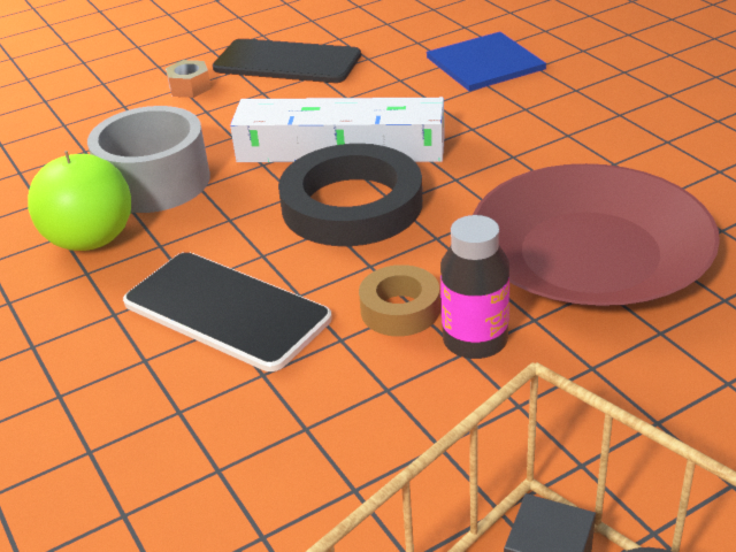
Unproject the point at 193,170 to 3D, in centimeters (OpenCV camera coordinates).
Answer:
(-14.3, -8.7, 85.4)

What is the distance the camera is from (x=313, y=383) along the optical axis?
677mm

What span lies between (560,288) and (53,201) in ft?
1.233

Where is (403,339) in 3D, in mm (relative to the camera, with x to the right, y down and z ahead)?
(24, 44, 706)

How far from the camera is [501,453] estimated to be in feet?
2.028

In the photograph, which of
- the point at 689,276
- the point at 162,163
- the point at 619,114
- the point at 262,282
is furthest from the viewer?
the point at 619,114

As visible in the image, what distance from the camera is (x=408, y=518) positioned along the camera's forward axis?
502 millimetres

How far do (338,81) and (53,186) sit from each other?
339 millimetres

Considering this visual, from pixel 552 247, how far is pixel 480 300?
138 mm

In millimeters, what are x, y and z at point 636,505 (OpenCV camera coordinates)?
(151, 129, 581)

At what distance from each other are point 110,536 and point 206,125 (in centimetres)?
47.0

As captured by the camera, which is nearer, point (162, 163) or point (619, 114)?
point (162, 163)

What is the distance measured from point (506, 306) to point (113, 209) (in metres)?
0.311

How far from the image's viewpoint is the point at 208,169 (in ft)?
2.904

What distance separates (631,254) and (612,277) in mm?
32

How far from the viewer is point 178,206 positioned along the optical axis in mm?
856

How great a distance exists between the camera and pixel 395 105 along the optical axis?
2.923ft

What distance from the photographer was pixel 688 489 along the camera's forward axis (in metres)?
0.497

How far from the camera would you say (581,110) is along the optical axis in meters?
0.939

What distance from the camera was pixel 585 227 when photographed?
78.9 centimetres

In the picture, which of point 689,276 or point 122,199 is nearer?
point 689,276

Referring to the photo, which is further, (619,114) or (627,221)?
(619,114)

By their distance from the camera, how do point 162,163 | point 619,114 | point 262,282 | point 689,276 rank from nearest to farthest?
1. point 689,276
2. point 262,282
3. point 162,163
4. point 619,114
